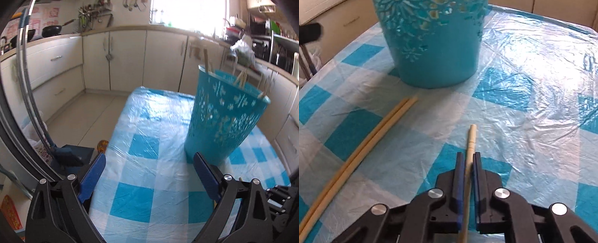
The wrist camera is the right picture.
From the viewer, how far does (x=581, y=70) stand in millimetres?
190

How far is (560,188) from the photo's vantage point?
0.11 meters

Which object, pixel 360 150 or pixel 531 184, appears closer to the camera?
pixel 531 184

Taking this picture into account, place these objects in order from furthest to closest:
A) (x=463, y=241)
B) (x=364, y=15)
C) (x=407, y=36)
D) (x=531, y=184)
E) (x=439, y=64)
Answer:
(x=364, y=15)
(x=439, y=64)
(x=407, y=36)
(x=531, y=184)
(x=463, y=241)

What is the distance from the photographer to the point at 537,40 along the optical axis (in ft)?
0.79

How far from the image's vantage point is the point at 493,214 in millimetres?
69

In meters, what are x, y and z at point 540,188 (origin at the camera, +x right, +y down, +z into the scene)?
(0.063, 0.048, 0.110)

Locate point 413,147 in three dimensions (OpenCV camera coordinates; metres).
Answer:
(-0.028, 0.021, 0.143)

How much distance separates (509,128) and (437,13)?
11.0 cm

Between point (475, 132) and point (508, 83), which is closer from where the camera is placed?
point (475, 132)

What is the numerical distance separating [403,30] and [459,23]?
4.7 centimetres

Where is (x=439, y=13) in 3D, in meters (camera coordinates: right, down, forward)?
(-0.009, -0.081, 0.119)

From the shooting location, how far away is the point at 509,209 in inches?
2.63

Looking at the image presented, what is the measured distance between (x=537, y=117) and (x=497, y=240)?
0.11 meters

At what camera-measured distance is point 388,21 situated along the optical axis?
0.13 metres

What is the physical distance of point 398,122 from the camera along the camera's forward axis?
161mm

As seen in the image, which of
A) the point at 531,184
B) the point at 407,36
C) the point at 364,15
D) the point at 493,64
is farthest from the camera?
the point at 364,15

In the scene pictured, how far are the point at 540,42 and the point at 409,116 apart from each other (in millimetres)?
227

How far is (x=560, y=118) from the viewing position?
0.480ft

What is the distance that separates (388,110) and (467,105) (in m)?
0.08

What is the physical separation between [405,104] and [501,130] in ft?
0.30

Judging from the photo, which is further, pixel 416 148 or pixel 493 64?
pixel 493 64

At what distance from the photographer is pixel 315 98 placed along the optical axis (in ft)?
0.64
